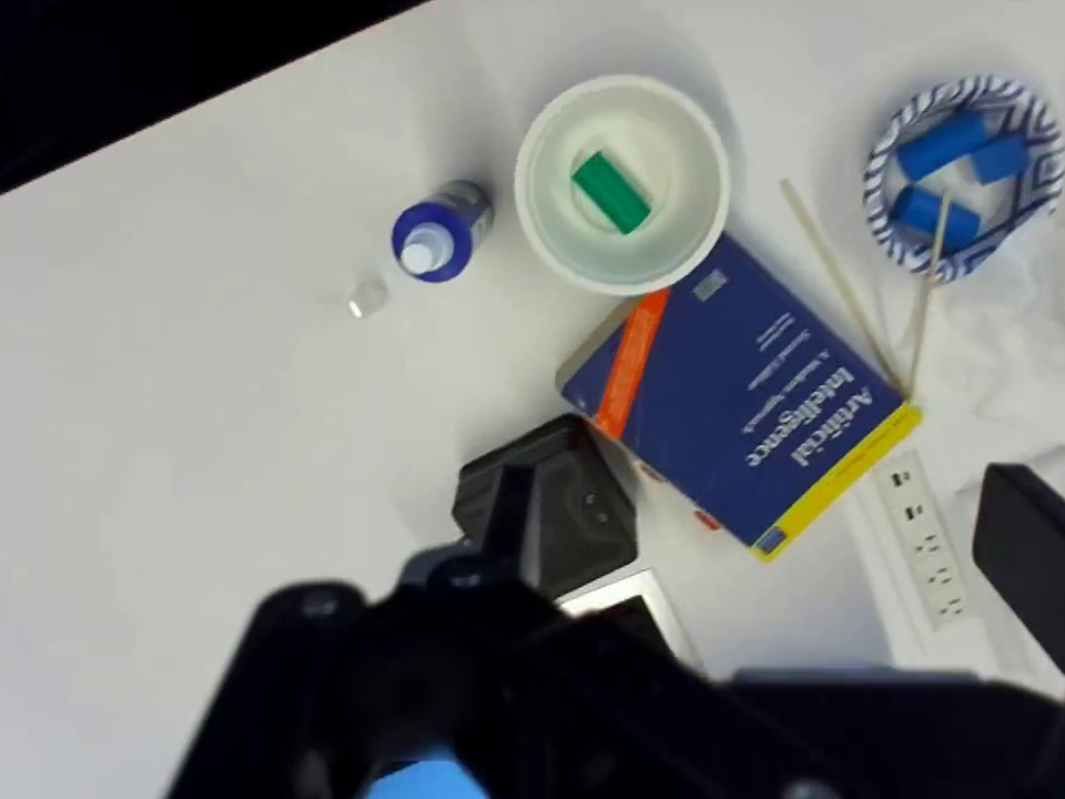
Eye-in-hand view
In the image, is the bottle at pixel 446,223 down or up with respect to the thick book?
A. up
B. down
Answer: A
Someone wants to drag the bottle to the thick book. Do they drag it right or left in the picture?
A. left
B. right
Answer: B
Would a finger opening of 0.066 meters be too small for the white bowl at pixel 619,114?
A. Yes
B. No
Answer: A
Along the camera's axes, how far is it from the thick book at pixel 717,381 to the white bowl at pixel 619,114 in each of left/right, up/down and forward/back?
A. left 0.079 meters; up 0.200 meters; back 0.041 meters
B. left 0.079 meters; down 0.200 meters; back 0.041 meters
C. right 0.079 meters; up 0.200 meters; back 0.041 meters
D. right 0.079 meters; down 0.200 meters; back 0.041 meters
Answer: A
